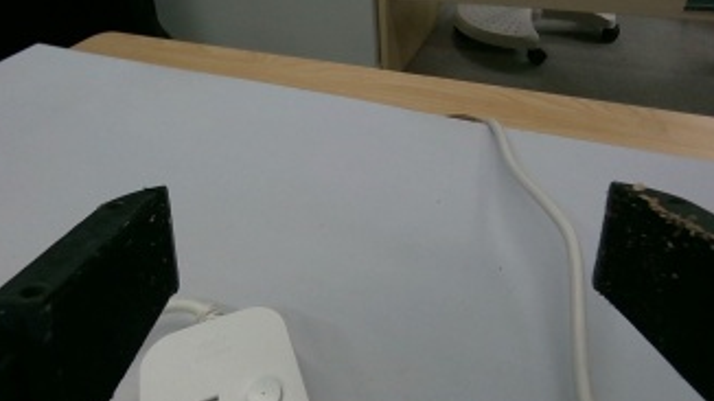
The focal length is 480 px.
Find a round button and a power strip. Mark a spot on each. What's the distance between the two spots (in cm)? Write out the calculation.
Round button: pixel (263, 395), depth ≈ 19.3 cm
Power strip: pixel (222, 384), depth ≈ 20.0 cm
Difference across the image ≈ 1.9 cm
Depth difference = 20.0 - 19.3 = 0.7 cm
Distance = √(difference across the image² + depth difference²) = √(1.9² + 0.7²) = 2.0 cm
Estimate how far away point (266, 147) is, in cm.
39.6
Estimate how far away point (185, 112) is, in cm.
45.5
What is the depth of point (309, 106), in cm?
44.5
